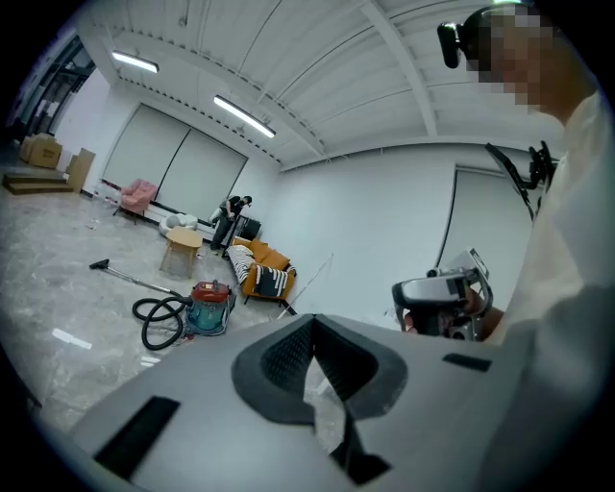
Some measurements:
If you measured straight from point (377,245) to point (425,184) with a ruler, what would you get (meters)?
About 0.86 m.
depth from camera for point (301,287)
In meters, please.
Its depth is about 2.06 m.
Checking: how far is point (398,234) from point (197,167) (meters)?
It's about 4.47 m.
